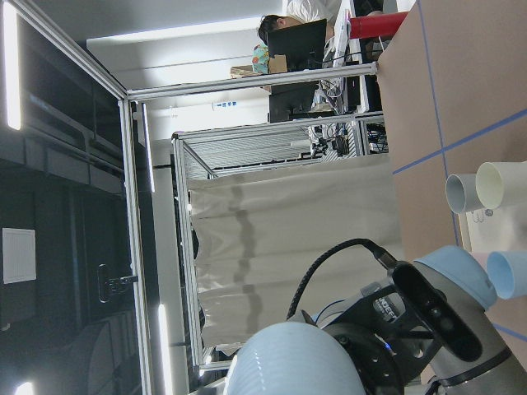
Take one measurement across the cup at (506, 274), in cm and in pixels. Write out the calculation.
Real span ≈ 7.4 cm
Opposite edges: (506, 251), (506, 298)
Span in pixels = 298 - 251 = 47 px
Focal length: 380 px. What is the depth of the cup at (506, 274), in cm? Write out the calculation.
Distance = focal length · real span / span in pixels = 380 · 7.4 / 47 = 59.8 cm
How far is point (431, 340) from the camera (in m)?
0.325
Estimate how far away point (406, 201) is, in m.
1.236
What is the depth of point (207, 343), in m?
1.879
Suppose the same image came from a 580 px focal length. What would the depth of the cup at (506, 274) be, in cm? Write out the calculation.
Distance = focal length · real span / span in pixels = 580 · 7.4 / 47 = 91.3 cm
